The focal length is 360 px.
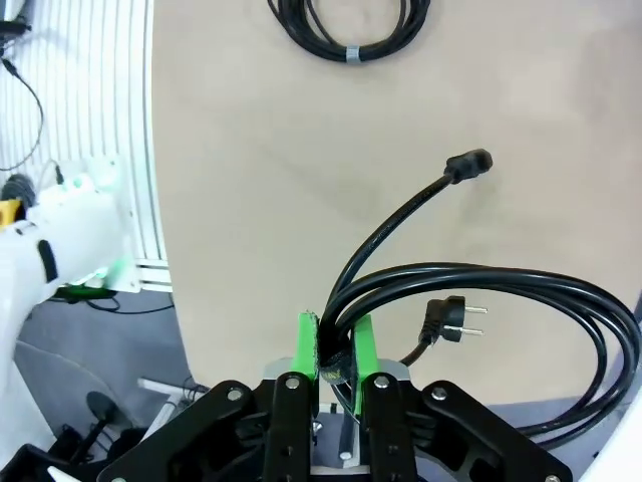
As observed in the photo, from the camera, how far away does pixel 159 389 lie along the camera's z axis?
1.74 m

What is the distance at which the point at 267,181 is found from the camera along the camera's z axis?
0.35 meters

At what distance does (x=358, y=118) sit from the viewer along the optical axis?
31.7 centimetres

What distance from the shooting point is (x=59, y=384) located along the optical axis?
1.95 meters

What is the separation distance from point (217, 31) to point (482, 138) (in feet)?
0.90

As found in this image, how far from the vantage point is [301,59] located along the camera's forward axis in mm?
303

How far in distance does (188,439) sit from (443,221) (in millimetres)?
311

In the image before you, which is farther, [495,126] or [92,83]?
[92,83]

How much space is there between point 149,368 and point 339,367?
74.63 inches

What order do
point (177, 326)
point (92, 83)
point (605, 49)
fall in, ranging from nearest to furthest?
point (605, 49)
point (92, 83)
point (177, 326)

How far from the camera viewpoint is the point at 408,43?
28.5 cm

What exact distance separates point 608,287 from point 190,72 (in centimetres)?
52.2

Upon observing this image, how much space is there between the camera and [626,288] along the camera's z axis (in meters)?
0.34

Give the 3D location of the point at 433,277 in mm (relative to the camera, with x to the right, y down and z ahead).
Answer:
(42, 9, 133)

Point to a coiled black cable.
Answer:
(482, 278)

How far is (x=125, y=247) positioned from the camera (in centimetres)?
55.3

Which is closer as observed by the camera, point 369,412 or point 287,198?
point 369,412

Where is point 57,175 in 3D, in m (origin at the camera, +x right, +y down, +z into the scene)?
(-0.435, -0.127, 0.476)
